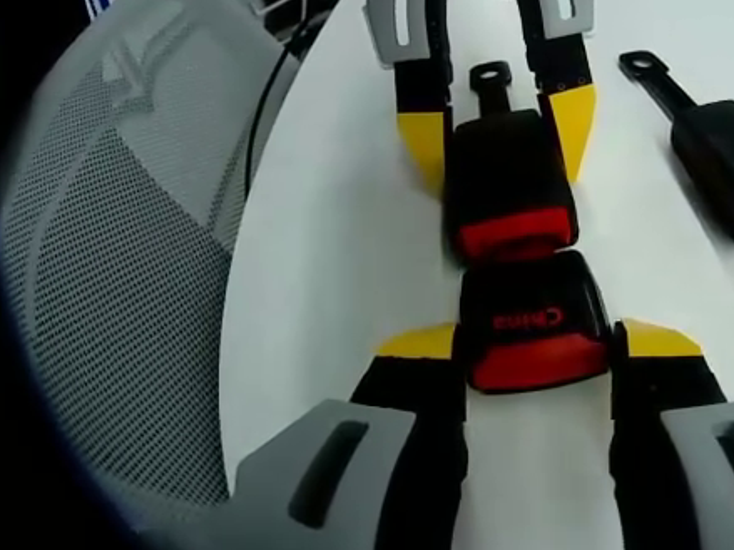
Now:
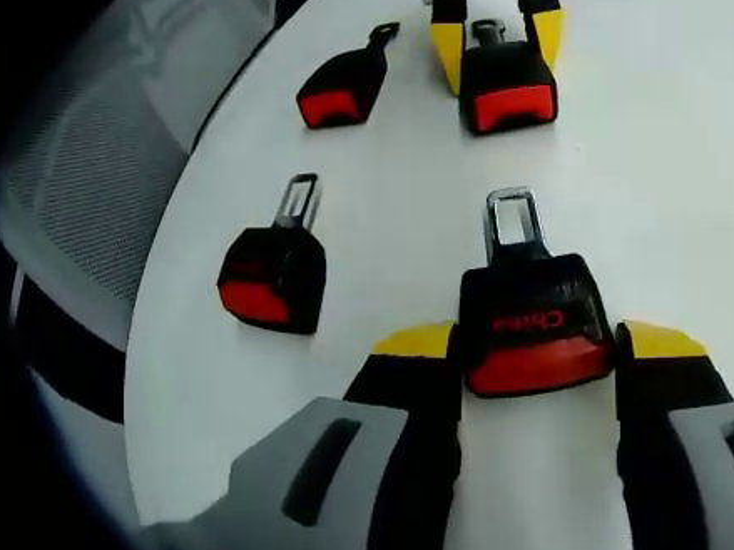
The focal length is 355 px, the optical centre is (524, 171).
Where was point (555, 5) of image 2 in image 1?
moved
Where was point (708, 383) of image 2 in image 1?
on the gripper
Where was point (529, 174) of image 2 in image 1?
out of view
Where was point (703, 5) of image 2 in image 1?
out of view
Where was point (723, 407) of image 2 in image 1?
on the gripper
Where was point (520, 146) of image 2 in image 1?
out of view
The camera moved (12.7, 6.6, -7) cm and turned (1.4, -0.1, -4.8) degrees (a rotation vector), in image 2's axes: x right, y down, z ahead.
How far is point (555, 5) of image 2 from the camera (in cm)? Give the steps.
In image 1: it moved, so can't triangulate
Depth ~ 22.2 cm
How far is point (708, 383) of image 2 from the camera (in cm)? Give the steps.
In image 1: it moves with the camera, so can't triangulate
Depth ~ 6.5 cm
